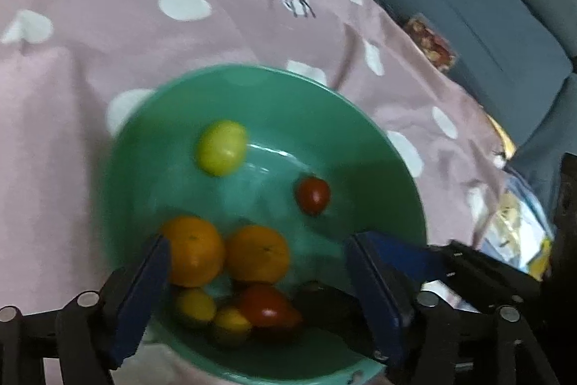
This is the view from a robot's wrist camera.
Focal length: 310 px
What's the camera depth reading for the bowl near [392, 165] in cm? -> 21.9
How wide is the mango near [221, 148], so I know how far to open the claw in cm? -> 3.7
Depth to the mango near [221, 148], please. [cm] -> 22.4
